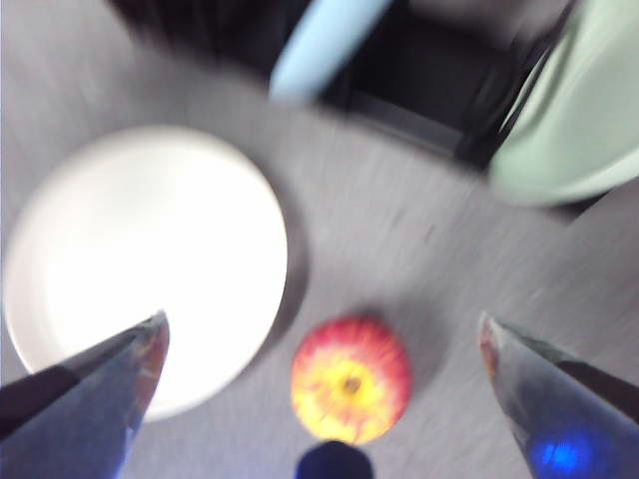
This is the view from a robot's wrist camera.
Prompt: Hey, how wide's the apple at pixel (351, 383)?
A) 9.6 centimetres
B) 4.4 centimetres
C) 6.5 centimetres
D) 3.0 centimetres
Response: C

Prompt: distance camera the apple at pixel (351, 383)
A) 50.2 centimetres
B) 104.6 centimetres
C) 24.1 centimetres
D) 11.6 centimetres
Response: C

